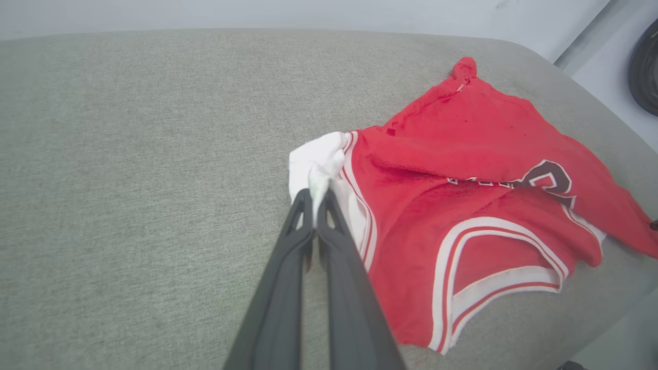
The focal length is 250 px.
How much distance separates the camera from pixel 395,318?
177 mm
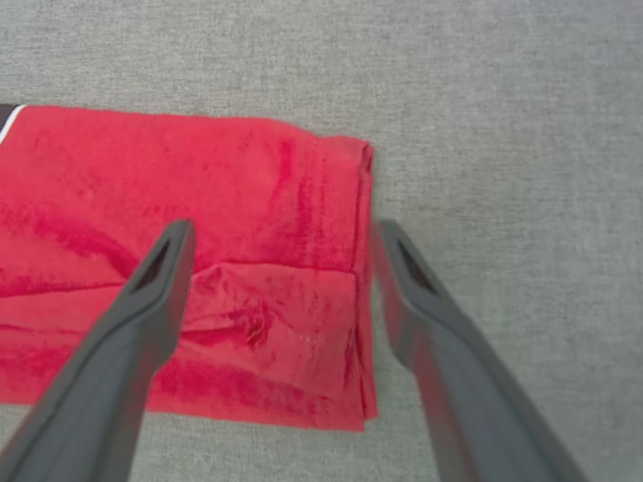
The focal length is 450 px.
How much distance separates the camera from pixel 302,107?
177 mm
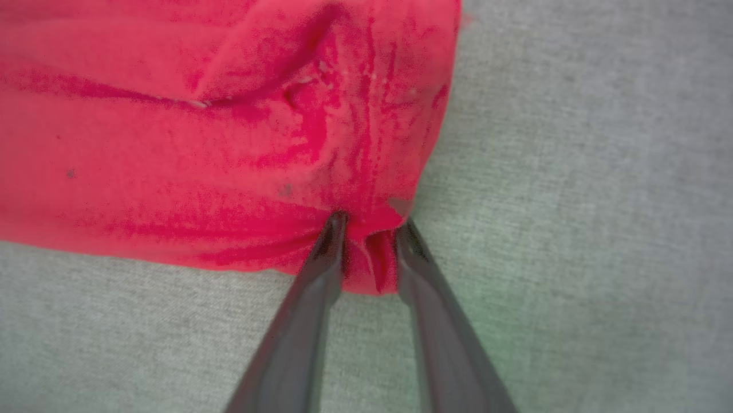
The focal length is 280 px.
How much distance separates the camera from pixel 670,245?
92 mm
